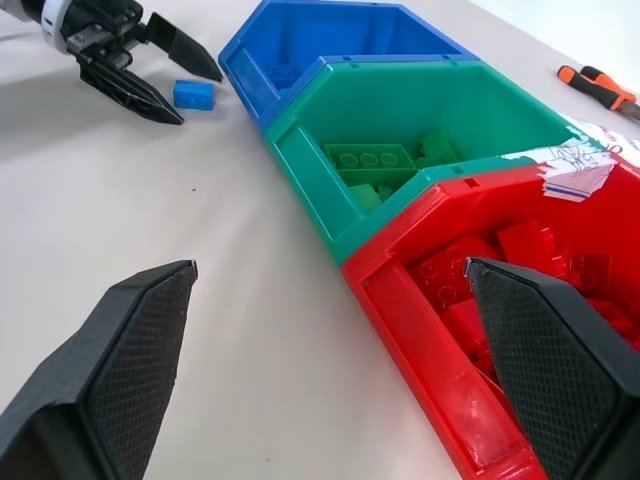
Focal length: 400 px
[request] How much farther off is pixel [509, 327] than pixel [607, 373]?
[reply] 2.5 centimeters
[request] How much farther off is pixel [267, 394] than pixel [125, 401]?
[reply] 12.5 centimeters
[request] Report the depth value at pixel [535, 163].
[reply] 21.7 centimeters
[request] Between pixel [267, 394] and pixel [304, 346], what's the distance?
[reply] 3.2 centimeters
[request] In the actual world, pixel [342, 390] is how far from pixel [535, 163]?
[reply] 16.1 centimeters
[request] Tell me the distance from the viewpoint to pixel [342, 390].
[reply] 19.4 centimeters
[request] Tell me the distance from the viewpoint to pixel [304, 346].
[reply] 20.8 centimeters
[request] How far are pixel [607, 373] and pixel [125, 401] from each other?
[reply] 7.4 centimeters
